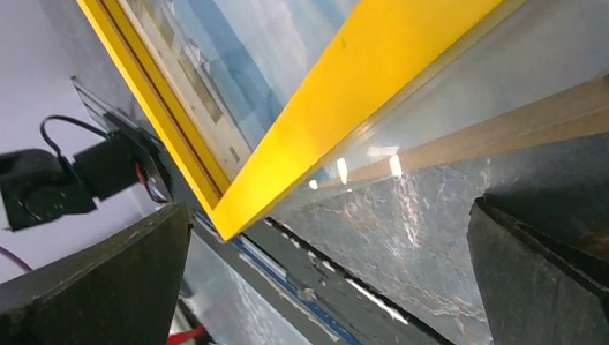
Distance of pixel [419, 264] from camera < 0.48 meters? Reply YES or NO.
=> YES
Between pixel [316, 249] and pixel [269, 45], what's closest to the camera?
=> pixel [269, 45]
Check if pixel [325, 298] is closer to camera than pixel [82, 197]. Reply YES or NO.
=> YES
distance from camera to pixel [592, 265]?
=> 0.09 meters
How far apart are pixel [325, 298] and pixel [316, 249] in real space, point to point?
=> 0.05 meters
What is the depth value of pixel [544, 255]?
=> 0.10 meters
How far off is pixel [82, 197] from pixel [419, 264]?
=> 0.45 meters
